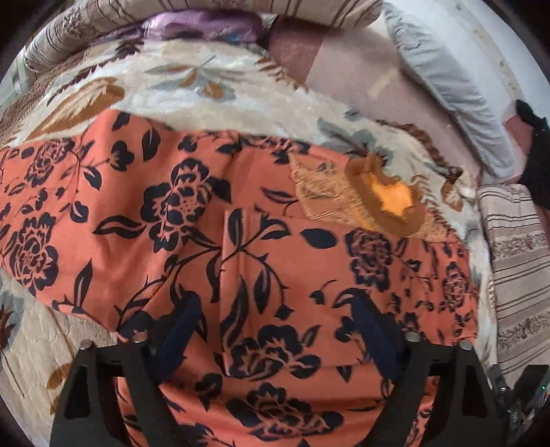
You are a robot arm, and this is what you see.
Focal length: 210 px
> what is distance of the spot at 399,316 to the camera
(in cm)
It's roughly 15.9 centimeters from the lens.
> Is the spot at 175,326 more in the foreground than the spot at 201,293? Return a boolean.
true
> What's the distance to the spot at 102,284 from the camera position, in cm?
Maybe 8.9 centimeters.
> Checking: how far is the spot at 166,231 from my camera right now, in cm?
Depth: 12.0 centimeters.
> How far does the spot at 102,284 sit from the spot at 175,326, in cm?
Around 5.9 centimeters.
> How far from the camera would you say the spot at 151,294 is, in cm?
Estimated at 10.2 centimeters.
> Depth reading at the spot at 150,270, in cm?
Estimated at 10.7 centimeters.
> How far from the spot at 166,231 is the spot at 201,293, in cm?
Looks like 4.4 centimeters.
